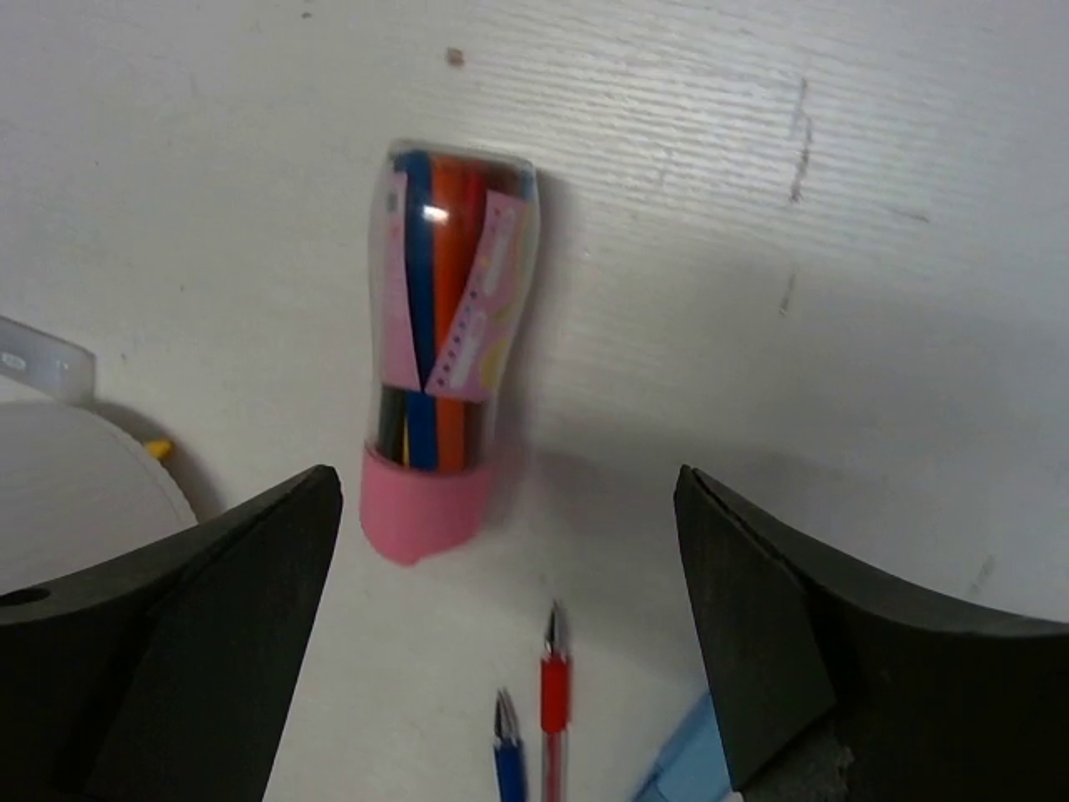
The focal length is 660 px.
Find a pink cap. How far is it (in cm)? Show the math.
Location: (418, 513)
Edge pixels: (359, 502), (480, 518)
Span in the image = √((480 - 359)² + (518 - 502)²) = 122 px
Real span ≈ 4.0 cm
Distance from the camera = focal length · real span / span in the image = 660 · 4.0 / 122 = 21.6 cm
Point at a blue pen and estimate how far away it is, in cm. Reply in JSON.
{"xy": [506, 730], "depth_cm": 26.0}
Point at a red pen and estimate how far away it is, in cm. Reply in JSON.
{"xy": [555, 660], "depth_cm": 24.3}
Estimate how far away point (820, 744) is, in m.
0.076
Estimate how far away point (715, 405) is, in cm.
20.9
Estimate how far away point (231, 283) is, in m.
0.250
